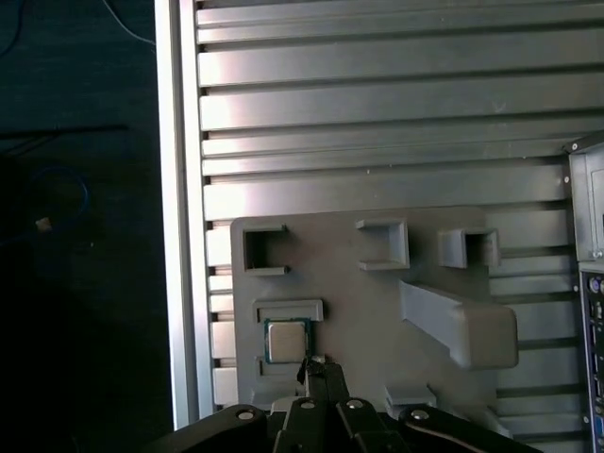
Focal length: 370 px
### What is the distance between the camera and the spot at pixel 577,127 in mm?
324 mm

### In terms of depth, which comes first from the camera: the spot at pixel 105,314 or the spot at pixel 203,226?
the spot at pixel 203,226

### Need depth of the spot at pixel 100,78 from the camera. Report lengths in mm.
1204 mm

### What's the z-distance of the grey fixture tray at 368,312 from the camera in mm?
315 mm

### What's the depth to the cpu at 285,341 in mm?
301 mm

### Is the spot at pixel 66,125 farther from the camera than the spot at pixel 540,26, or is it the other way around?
the spot at pixel 66,125

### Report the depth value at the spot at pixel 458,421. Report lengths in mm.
102 mm

